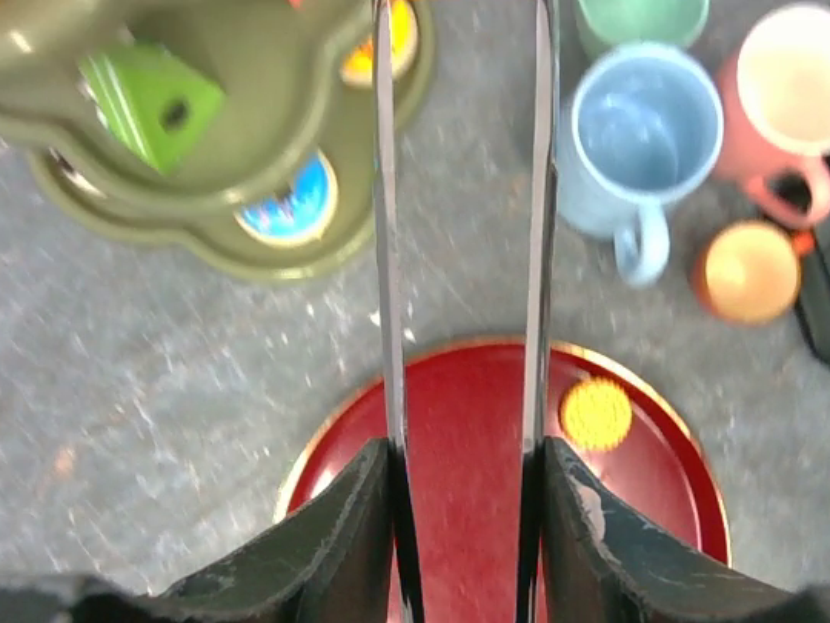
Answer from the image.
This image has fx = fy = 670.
How wide does the hand have to open to take the orange cup?
Measured across, the orange cup comes to 6.8 centimeters.

Based on this photo, what's the distance between the pink mug located at (798, 79) and the orange cup located at (749, 265)?
As the crow flies, the pink mug located at (798, 79) to the orange cup located at (749, 265) is 11.1 centimeters.

What depth would a depth sensor at the camera report for the pink mug?
In this image, the depth of the pink mug is roughly 38.7 centimeters.

please estimate depth for the orange cup
The range from the camera to the orange cup is 41.9 centimeters.

